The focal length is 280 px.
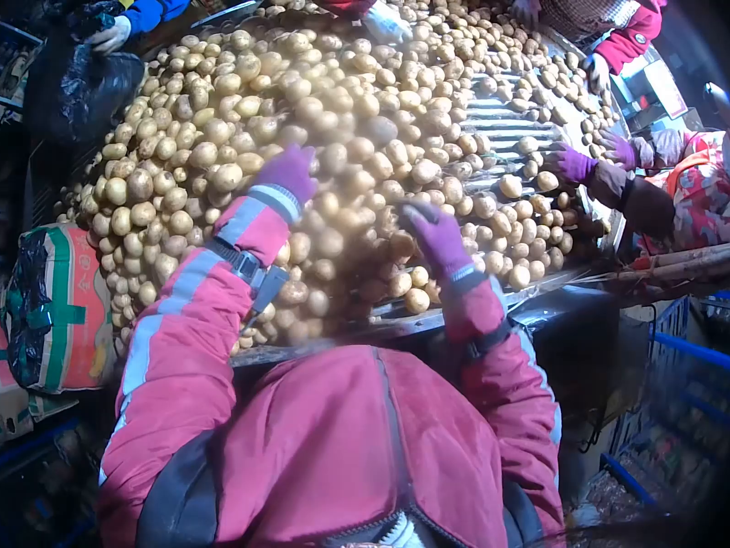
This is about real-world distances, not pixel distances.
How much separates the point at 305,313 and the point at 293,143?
0.310 m

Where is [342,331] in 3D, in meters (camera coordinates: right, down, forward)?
(-0.042, 0.112, 0.539)

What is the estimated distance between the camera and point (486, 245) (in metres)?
0.536

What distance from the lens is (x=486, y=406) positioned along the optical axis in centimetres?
30.5

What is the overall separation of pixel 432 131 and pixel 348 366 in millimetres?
491

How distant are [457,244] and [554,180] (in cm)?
42.7

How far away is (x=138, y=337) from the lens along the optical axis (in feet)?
0.671

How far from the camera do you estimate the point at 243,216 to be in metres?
0.318

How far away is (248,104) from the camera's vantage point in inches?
17.91

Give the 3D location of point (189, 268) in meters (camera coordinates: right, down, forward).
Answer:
(-0.201, -0.008, 0.279)

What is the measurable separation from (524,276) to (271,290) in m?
0.486

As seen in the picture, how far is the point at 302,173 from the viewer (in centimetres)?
42.2

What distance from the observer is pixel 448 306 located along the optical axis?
14.90 inches

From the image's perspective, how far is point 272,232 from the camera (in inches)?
13.87

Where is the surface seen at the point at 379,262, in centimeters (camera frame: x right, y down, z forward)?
(2.6, -2.1, 51.8)

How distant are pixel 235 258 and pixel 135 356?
170 millimetres

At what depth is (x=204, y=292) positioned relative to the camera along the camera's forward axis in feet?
0.897

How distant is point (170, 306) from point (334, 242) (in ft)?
1.000
